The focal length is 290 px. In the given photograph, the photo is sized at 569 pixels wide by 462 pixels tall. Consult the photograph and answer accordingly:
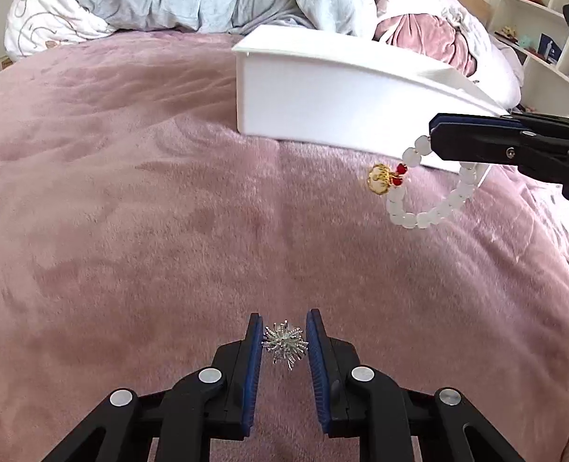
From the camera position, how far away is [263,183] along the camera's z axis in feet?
0.773

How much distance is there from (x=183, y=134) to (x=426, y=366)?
292 mm

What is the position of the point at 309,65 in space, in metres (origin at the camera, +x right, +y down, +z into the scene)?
(0.022, -0.148, 0.227)

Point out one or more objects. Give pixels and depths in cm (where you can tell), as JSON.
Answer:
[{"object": "gold charm", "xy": [377, 178]}, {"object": "white box", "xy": [323, 93], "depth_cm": 24.9}, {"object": "small spiky silver brooch", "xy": [284, 342]}, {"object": "pink blanket", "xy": [111, 214], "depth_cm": 18.7}, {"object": "bracelet", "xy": [432, 213]}]

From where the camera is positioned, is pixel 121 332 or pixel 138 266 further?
pixel 138 266

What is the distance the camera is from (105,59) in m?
0.436

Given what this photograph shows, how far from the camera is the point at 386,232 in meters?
0.210

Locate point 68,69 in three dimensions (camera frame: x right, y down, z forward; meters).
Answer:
(-0.423, -0.330, 0.385)

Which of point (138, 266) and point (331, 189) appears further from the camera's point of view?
point (331, 189)

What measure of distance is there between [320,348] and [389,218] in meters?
0.155

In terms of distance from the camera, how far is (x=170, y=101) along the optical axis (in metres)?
0.334

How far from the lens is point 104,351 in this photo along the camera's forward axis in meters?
0.123

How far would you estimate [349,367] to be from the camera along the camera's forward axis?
0.081m

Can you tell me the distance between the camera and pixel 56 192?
19.2cm

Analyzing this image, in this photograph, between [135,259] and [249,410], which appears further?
[135,259]

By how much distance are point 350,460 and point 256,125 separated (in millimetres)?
291

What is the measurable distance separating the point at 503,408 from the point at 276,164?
27.2 cm

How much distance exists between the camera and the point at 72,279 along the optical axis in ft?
0.476
